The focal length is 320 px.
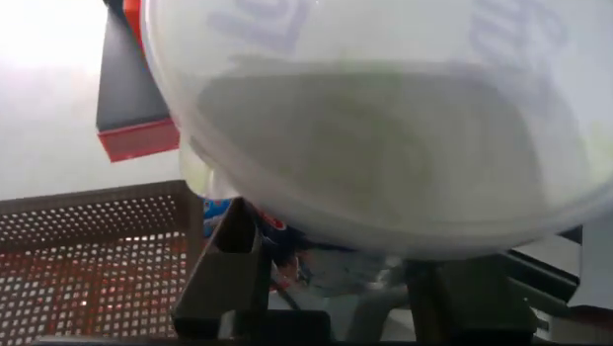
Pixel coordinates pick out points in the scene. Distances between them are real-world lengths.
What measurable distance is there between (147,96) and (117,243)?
195 millimetres

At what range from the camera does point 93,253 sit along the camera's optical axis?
1.352ft

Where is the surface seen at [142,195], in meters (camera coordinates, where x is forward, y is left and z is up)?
(0.388, 0.197, -0.027)

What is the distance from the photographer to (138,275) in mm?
407

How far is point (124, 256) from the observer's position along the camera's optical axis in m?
0.414

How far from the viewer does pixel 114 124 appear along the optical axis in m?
0.387

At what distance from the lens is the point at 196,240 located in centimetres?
37.1

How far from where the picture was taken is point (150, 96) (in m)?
0.415

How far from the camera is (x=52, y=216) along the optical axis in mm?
381

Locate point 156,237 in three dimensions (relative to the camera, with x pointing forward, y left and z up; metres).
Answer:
(0.427, 0.199, -0.086)

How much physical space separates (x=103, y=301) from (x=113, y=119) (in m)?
0.222

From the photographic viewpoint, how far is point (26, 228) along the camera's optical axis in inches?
15.14

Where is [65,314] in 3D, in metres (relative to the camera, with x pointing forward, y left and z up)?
(0.382, 0.287, -0.169)

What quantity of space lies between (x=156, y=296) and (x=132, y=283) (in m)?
0.035

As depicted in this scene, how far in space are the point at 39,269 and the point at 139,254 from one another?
118mm

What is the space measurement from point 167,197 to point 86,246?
5.21 inches

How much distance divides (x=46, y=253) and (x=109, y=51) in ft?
0.900

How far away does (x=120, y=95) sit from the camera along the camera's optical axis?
409mm
